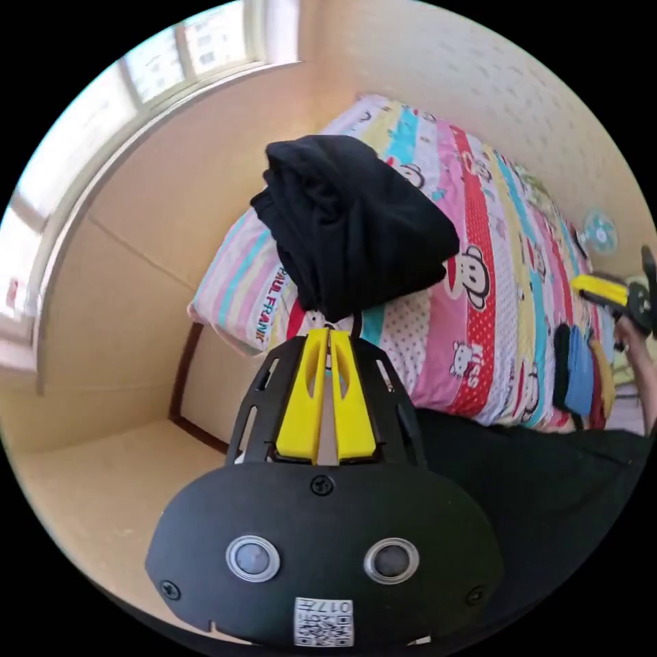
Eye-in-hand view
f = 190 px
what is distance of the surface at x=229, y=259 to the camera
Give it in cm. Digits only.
37.1

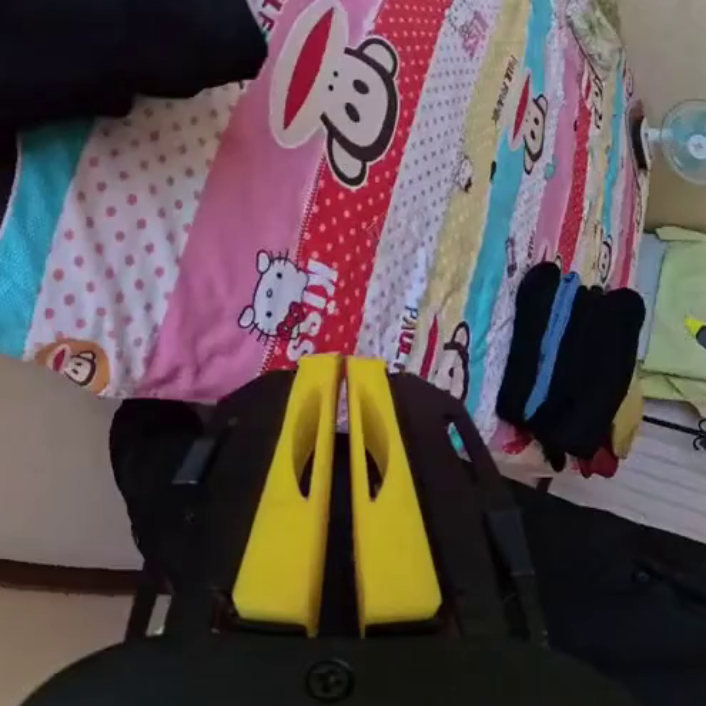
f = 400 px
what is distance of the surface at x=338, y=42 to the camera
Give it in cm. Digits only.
35.8

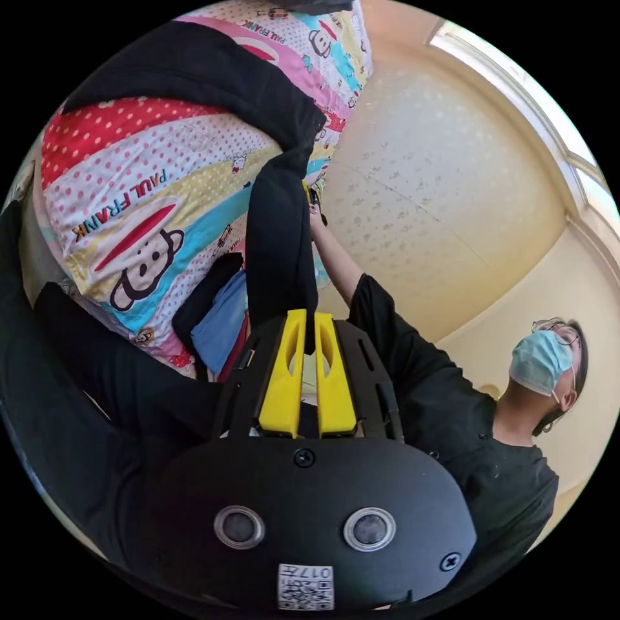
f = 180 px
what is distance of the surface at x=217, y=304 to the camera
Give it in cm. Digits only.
46.3

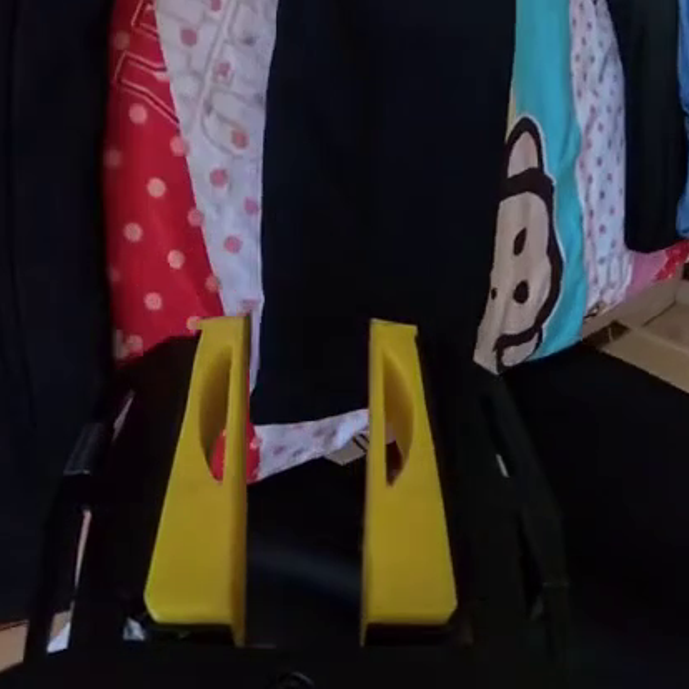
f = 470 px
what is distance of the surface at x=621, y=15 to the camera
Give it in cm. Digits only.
29.6

